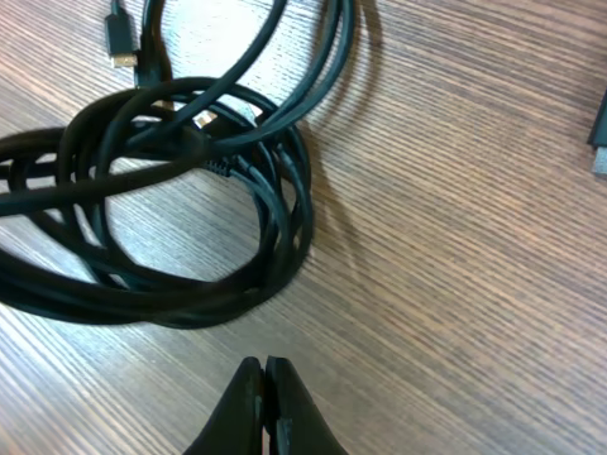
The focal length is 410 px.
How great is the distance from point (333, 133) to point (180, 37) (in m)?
0.098

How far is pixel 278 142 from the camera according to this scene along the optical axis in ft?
0.607

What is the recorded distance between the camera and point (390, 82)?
17.9 centimetres

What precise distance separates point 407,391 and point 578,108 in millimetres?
131

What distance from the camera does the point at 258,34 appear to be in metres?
0.188

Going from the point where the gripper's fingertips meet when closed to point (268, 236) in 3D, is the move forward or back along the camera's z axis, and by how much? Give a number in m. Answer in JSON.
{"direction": "forward", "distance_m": 0.088}

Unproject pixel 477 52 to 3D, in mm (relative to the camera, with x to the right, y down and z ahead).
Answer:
(69, -70, 169)

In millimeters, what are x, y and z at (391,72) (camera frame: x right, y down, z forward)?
(37, -66, 179)

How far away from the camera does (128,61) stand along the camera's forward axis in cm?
21.5

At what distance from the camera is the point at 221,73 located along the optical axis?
0.203 metres

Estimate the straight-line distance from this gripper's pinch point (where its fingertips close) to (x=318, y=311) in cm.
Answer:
10.0

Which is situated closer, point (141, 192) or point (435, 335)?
point (435, 335)

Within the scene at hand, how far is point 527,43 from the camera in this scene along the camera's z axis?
0.164 metres

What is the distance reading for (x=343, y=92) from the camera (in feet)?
0.609

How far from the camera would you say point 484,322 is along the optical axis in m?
0.173

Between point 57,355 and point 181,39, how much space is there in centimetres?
20.5

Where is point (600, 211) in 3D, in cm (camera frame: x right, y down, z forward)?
(10.9, -0.6, 16.0)

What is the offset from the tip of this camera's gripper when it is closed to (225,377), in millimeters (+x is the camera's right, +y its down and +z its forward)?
(-32, 43, 115)

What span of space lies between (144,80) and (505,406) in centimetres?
22.9

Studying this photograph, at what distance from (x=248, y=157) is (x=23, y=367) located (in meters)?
0.216

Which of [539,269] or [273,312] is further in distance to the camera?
[273,312]

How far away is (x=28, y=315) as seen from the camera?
0.251 m

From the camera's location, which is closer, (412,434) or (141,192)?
(412,434)

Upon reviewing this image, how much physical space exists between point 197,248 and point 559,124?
167 mm

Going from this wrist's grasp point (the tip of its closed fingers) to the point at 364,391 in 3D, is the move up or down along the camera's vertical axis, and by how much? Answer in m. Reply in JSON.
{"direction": "down", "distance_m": 0.040}
